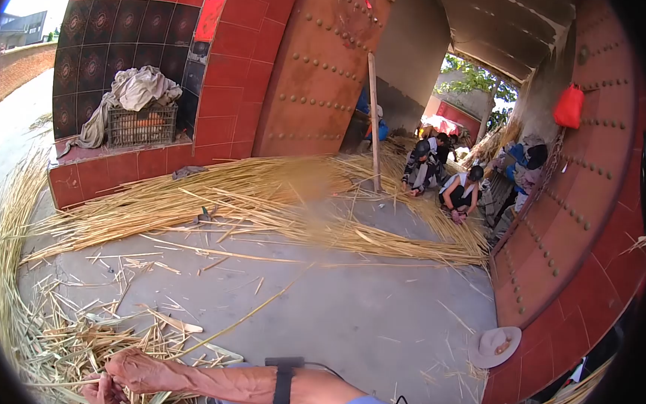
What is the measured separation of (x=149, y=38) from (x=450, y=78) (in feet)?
18.407

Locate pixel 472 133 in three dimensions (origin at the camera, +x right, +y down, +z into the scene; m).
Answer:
(4.088, -1.748, 5.040)

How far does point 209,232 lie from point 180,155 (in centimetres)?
50.7

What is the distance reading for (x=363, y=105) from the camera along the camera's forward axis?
217.0 cm

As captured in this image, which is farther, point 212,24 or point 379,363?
point 212,24

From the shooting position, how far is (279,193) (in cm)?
144.5

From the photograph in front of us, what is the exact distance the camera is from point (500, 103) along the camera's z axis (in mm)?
3248

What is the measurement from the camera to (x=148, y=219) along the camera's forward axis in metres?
0.905

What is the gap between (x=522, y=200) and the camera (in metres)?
1.466

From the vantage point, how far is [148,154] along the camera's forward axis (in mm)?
964

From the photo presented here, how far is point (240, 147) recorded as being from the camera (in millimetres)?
1485

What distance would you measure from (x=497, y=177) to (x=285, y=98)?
2.654 meters

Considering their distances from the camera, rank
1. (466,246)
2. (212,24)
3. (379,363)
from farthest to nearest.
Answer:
(466,246) → (212,24) → (379,363)

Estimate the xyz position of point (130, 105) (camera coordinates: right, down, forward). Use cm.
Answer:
(-91.5, -44.1, 73.2)

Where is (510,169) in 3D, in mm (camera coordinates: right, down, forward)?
(1876, -271, 1692)

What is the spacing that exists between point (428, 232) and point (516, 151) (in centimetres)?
138.4

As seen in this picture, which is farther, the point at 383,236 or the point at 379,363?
the point at 383,236

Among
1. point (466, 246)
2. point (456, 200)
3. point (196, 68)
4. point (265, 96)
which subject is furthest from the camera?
point (456, 200)

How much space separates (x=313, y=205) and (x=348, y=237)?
0.321 m

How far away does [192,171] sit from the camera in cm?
121.4

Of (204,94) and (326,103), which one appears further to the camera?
(326,103)

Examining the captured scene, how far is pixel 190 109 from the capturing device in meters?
1.083

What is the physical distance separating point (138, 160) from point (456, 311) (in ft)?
6.542
